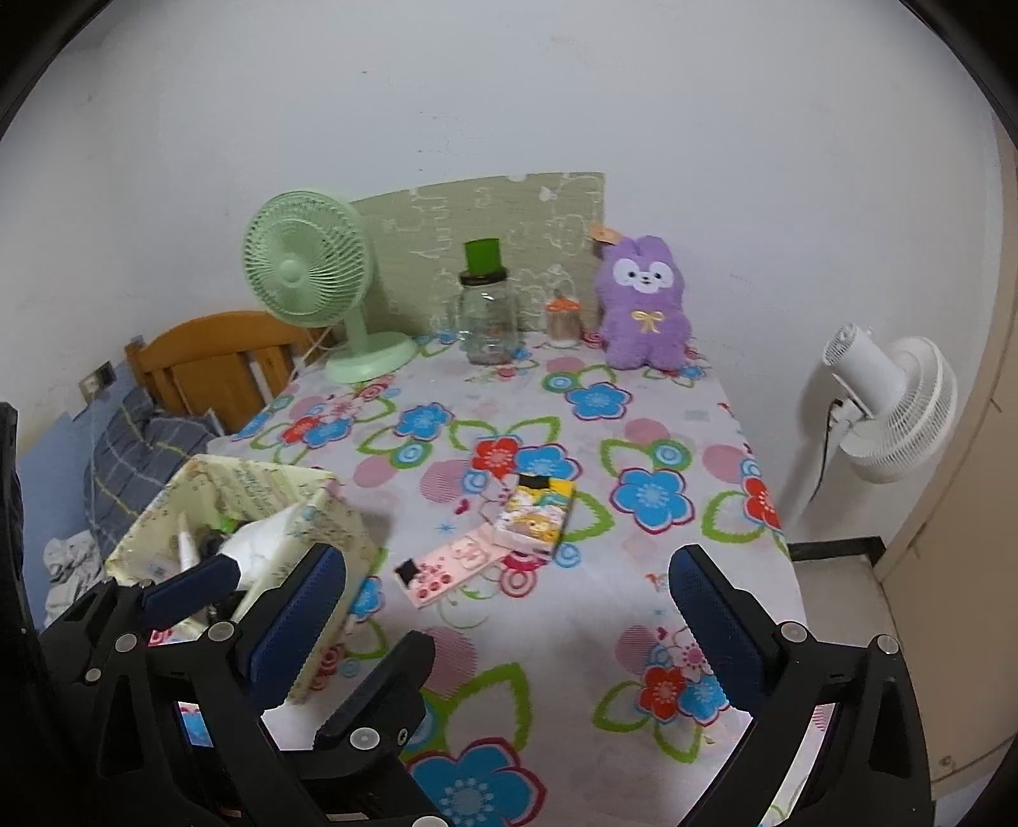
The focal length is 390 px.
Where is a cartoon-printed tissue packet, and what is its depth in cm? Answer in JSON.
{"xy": [538, 513], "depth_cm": 30.7}
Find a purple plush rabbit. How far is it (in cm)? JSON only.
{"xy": [643, 312], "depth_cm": 50.6}
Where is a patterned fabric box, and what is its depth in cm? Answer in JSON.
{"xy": [255, 484], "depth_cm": 28.9}
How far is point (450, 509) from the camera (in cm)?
35.6
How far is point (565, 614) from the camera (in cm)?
26.0
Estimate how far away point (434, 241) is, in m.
0.622
